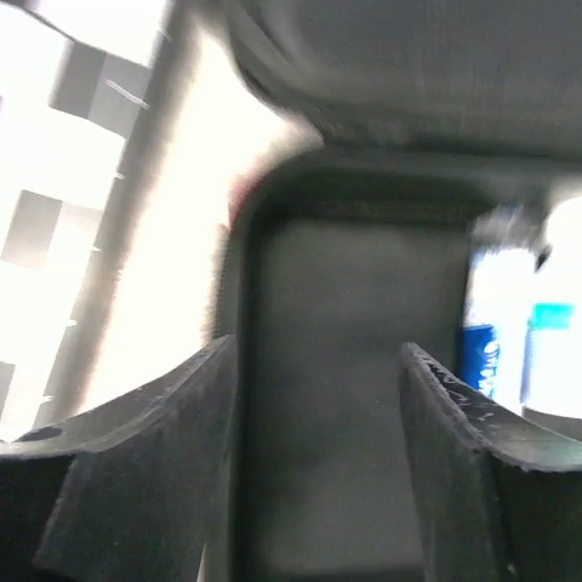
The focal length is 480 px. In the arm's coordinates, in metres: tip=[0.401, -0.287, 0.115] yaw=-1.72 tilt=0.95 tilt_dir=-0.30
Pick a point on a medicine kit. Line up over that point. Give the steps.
Medicine kit: at (326, 315)
Where the gripper would land: (288, 338)
Error right in the picture ≈ 0.019 m
Error up in the picture ≈ 0.012 m
Picture right, in the arm's axes = (cos(yaw), sin(yaw)) = (cos(-1.72), sin(-1.72)) = (-0.149, -0.989)
Picture up, in the arm's axes = (-sin(yaw), cos(yaw)) = (0.989, -0.149)
Move = error right × picture right + error up × picture up = 0.019 × (-0.149, -0.989) + 0.012 × (0.989, -0.149) = (0.009, -0.021) m
New position = tip + move = (0.401, -0.287) + (0.009, -0.021) = (0.410, -0.308) m
Length of the move = √(0.009² + (-0.021)²) = 0.023 m
Lined up before the move (within 0.02 m)? 0.023 ≥ 0.02, so no
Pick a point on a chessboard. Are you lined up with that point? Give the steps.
Chessboard: at (22, 182)
Where the gripper would land: (288, 338)
Error right in the picture ≈ -0.119 m
Error up in the picture ≈ 0.068 m
Picture right, in the arm's axes = (cos(yaw), sin(yaw)) = (cos(-1.72), sin(-1.72)) = (-0.149, -0.989)
Picture up, in the arm's axes = (-sin(yaw), cos(yaw)) = (0.989, -0.149)
Move = error right × picture right + error up × picture up = -0.119 × (-0.149, -0.989) + 0.068 × (0.989, -0.149) = (0.085, 0.108) m
New position = tip + move = (0.401, -0.287) + (0.085, 0.108) = (0.486, -0.179) m
Length of the move = √(0.085² + 0.108²) = 0.137 m
Lined up (within 0.02 m)? 0.137 ≥ 0.02, so no
